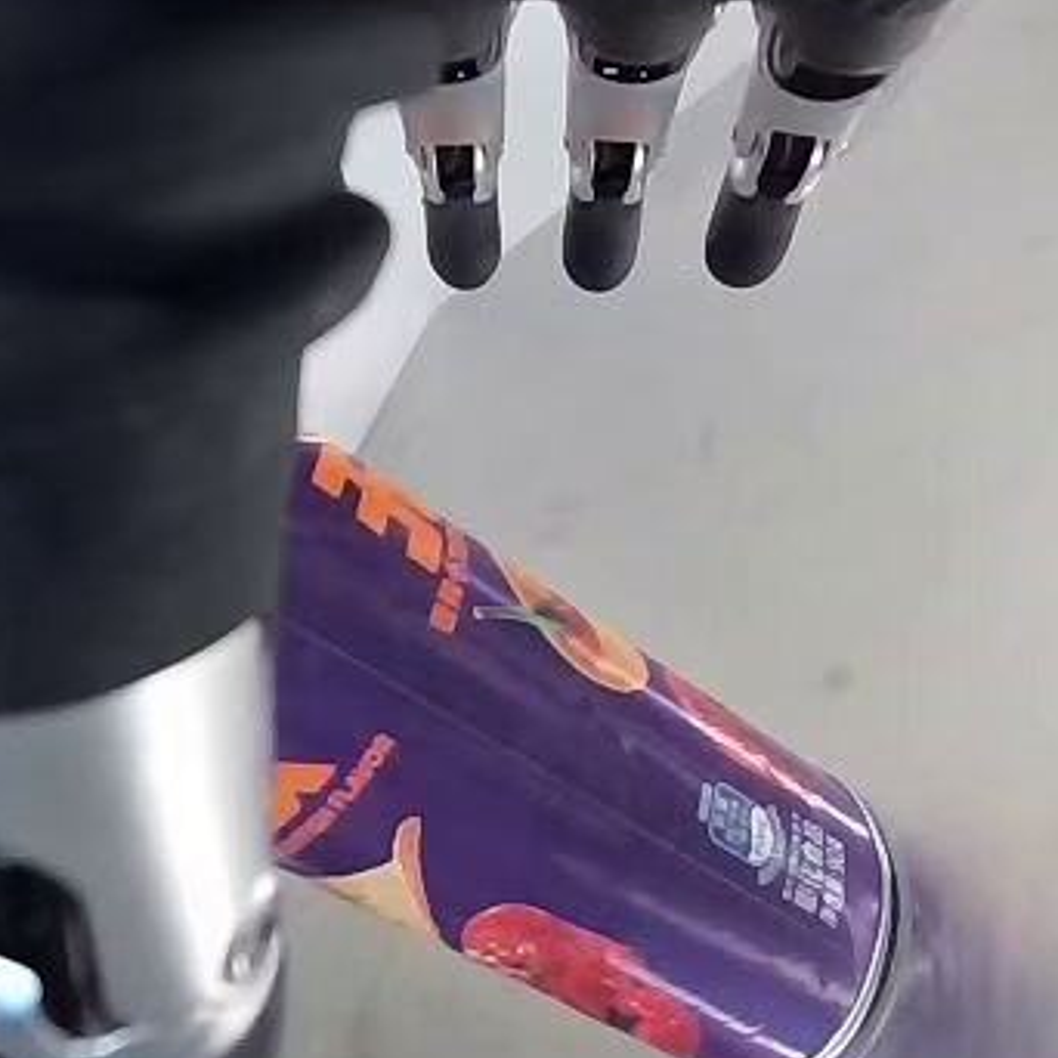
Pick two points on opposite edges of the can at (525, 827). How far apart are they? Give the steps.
True size ~ 6.2 cm
Opposite edges: (448, 948), (641, 649)
Size in pixels = sqrt((641 - 448)**2 + (948 - 649)**2) = 356 px
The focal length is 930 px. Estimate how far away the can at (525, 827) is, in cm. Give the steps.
Distance from the camera = focal length * true size / size in pixels = 930 * 6.2 / 356 = 16.2 cm
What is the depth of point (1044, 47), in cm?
36.6
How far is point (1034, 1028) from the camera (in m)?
0.196
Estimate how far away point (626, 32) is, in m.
0.117
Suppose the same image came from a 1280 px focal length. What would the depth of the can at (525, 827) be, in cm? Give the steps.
Distance from the camera = focal length * true size / size in pixels = 1280 * 6.2 / 356 = 22.3 cm
